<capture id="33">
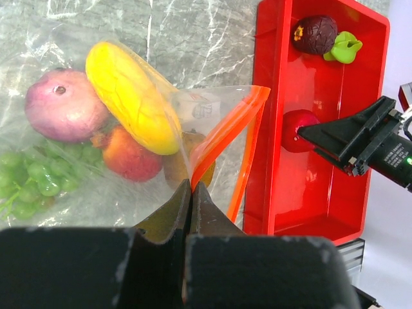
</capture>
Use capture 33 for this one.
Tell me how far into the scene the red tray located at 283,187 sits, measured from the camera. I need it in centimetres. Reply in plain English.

It's about 49.2 cm away.

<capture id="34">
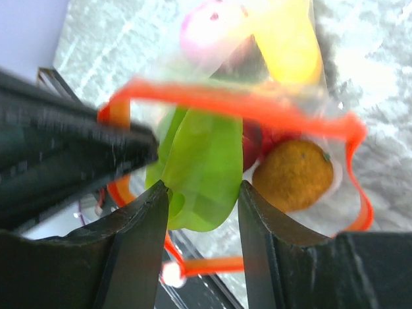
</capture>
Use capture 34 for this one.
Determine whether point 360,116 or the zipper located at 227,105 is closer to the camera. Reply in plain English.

The zipper located at 227,105 is nearer.

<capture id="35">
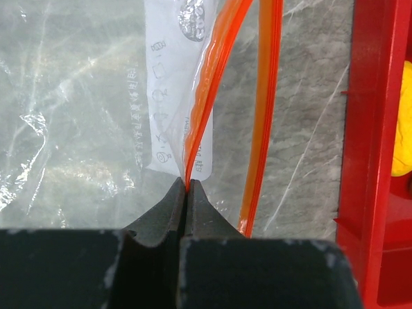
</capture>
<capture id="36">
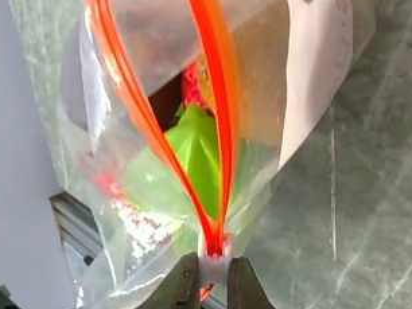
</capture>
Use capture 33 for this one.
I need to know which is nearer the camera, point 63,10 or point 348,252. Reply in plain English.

Closer: point 63,10

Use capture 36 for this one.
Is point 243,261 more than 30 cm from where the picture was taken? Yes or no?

No.

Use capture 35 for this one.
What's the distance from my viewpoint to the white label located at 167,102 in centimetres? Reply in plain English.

Close to 27.3 cm.

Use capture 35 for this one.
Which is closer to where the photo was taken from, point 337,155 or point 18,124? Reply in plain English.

The nearer one is point 18,124.

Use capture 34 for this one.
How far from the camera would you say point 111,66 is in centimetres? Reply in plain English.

Depth: 43.8 cm.

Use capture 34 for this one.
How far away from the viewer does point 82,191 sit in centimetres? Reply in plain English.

That's 10.7 cm.

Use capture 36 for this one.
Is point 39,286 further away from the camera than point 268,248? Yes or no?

Yes.

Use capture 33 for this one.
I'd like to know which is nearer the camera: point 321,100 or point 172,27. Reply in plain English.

Point 172,27 is nearer the lens.

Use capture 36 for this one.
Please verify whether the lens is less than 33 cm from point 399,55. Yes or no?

Yes.

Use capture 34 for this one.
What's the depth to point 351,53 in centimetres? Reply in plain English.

It's 22.9 cm away.

